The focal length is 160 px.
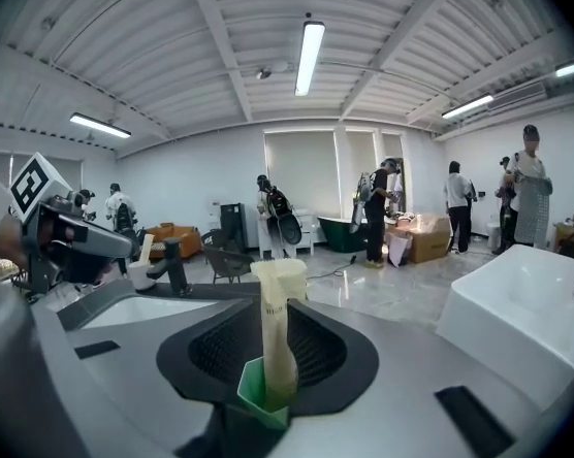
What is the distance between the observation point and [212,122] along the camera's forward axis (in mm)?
2584

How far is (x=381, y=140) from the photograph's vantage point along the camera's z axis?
3.032 meters

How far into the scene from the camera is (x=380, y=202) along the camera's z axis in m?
1.943

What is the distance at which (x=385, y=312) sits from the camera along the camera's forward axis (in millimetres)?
1255

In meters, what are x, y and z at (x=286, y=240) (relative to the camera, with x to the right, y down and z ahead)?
(-0.007, 0.175, 2.284)

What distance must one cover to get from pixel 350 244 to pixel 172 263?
109.62 inches

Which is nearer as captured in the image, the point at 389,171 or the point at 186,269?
the point at 389,171

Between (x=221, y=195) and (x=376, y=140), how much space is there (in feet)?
12.177

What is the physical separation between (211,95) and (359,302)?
3.516 metres

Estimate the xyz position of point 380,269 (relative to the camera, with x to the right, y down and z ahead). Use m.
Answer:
(1.331, 0.584, 2.049)

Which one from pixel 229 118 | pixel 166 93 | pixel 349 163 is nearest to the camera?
pixel 166 93

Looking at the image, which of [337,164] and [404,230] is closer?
[404,230]

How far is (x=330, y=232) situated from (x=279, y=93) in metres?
2.635

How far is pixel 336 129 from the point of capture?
299.2 cm

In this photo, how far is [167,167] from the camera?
2.772 meters

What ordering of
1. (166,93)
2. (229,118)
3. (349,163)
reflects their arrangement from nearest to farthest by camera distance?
(166,93)
(229,118)
(349,163)

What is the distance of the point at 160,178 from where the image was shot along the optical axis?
2.788 metres

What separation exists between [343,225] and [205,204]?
274.6 cm

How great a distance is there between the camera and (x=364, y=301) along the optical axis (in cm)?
145.1

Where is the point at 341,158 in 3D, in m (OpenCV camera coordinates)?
(1.197, -1.516, 3.133)

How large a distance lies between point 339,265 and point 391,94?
3.229m

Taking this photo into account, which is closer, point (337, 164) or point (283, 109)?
point (283, 109)

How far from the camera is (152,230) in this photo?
9.057 ft
